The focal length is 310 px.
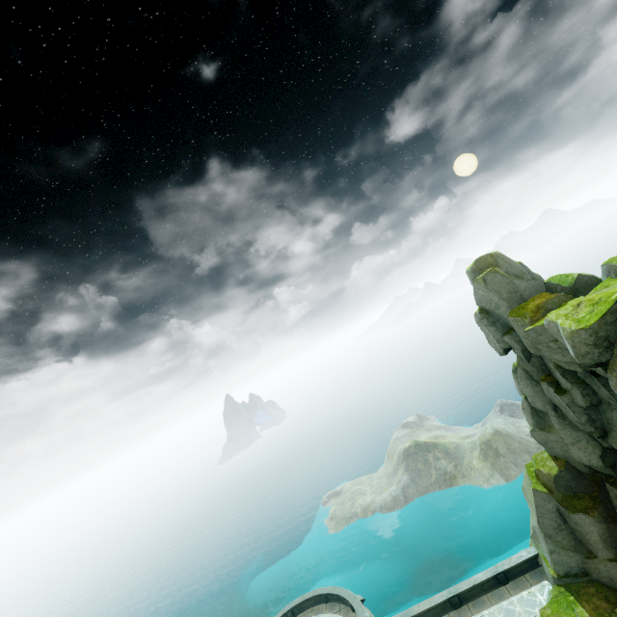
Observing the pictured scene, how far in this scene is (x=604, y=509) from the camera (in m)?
18.5

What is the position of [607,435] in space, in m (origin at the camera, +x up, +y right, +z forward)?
(-6.62, 15.63, 16.11)

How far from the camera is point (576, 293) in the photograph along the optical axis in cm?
1598

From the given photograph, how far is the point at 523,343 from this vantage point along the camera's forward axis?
18266mm

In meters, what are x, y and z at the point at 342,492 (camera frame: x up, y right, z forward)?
(-40.70, 7.59, 68.38)

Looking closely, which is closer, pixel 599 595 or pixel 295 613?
pixel 599 595

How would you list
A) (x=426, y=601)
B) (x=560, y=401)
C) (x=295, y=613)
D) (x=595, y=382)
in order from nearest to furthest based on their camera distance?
(x=595, y=382)
(x=560, y=401)
(x=426, y=601)
(x=295, y=613)

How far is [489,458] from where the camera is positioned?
50.5m

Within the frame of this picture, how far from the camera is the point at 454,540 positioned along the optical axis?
45.8 meters

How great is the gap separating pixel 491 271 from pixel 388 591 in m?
49.6

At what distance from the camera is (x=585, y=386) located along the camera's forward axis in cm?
1549

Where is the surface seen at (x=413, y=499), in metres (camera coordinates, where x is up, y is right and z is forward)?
(-33.85, 18.50, 54.56)

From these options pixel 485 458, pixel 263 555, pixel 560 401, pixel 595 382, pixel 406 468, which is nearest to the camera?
pixel 595 382

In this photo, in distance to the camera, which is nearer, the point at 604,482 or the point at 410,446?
the point at 604,482

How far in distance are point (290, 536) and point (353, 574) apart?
37849 mm

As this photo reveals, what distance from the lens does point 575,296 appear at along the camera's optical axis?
52.4 ft

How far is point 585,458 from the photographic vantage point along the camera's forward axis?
18.0m

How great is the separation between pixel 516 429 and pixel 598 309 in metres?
52.0

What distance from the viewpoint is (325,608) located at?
92.5ft

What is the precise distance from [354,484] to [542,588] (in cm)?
5243

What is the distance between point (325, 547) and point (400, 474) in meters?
18.9

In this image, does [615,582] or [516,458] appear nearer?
[615,582]

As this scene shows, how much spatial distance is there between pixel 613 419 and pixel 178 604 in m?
106
